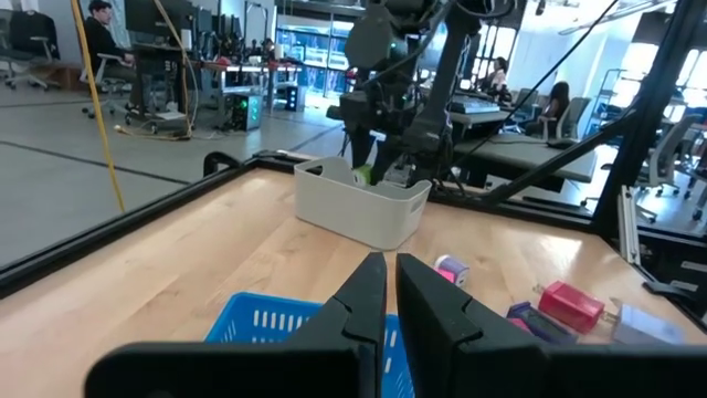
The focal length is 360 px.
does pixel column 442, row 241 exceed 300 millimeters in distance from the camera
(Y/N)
Y
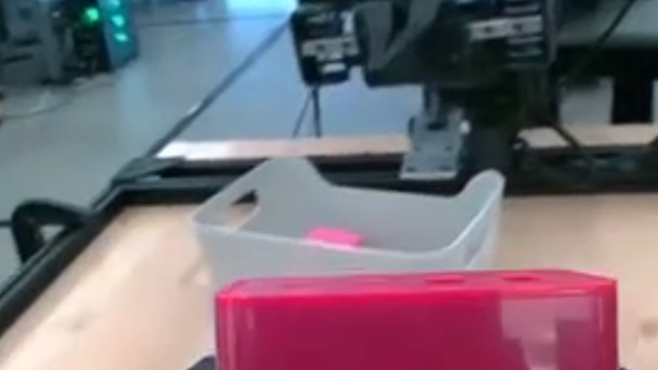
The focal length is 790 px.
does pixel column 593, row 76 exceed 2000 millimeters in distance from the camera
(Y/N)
N
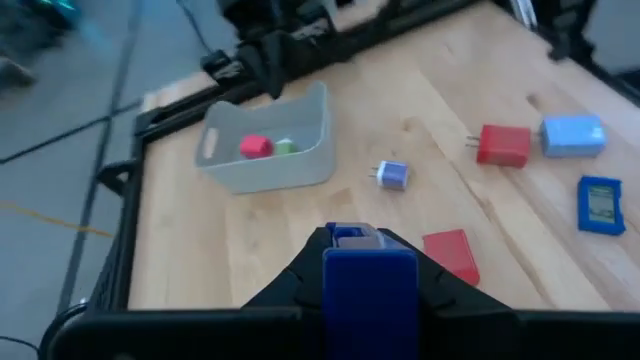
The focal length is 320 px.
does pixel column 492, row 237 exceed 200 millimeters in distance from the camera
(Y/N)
Y
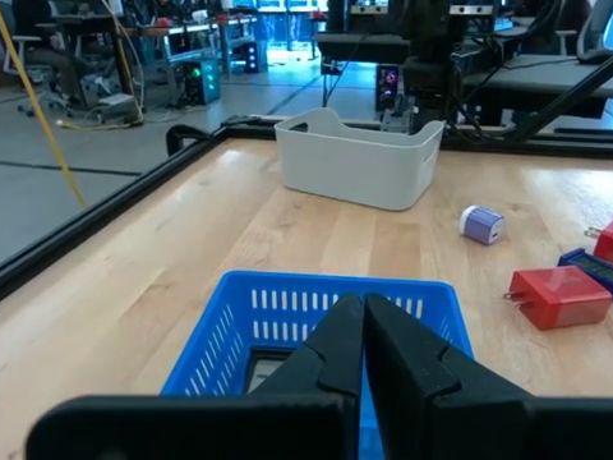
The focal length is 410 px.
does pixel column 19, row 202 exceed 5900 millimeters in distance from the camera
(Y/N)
N
